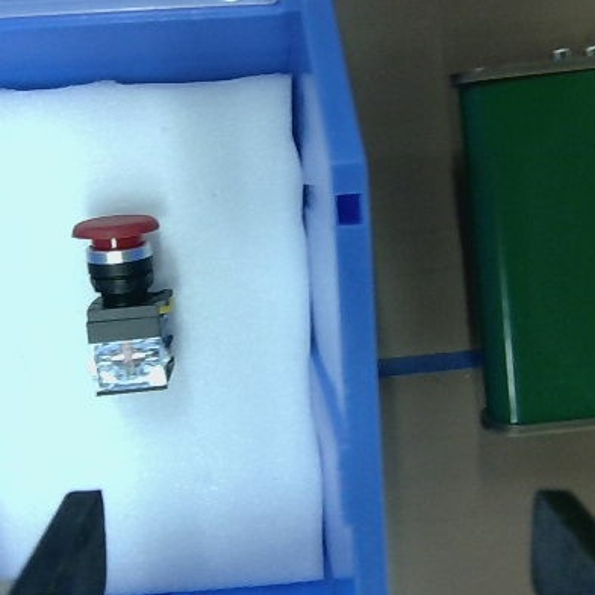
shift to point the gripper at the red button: left by 7.9 cm, up by 5.1 cm
